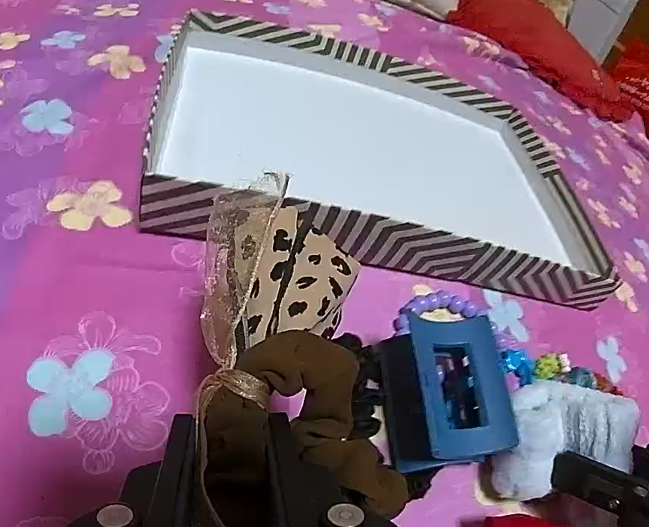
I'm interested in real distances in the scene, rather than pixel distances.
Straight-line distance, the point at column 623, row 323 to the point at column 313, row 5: 50.6 cm.
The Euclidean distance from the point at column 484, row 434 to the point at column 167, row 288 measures 15.4 cm.
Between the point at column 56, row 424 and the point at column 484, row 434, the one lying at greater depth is the point at column 484, row 434.
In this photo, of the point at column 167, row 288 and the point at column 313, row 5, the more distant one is the point at column 313, row 5.
